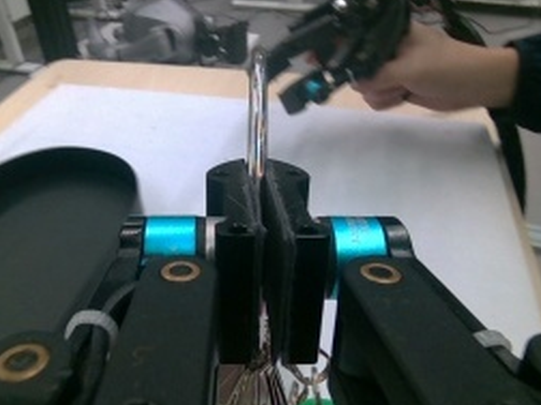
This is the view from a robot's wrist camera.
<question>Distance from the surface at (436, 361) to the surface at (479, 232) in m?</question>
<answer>about 0.349 metres</answer>
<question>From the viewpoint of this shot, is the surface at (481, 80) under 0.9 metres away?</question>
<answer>yes</answer>
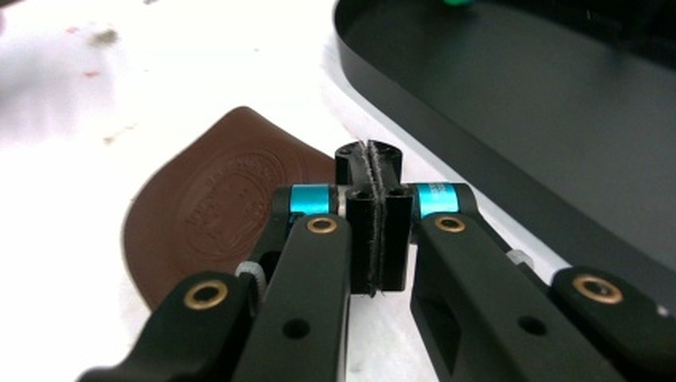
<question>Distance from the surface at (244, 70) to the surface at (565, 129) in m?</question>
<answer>about 0.203 metres</answer>
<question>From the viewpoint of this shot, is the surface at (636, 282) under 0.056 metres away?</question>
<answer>no</answer>
